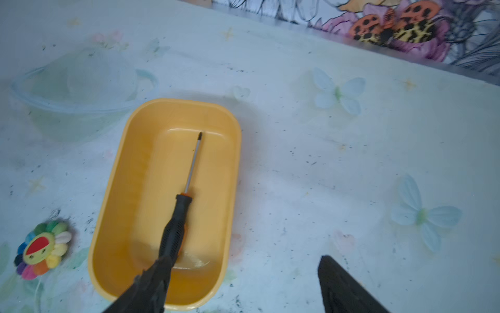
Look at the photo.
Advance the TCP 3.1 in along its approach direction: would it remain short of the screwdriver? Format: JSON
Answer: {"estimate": true}
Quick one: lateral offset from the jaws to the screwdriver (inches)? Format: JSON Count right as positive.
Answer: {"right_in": -3.9}
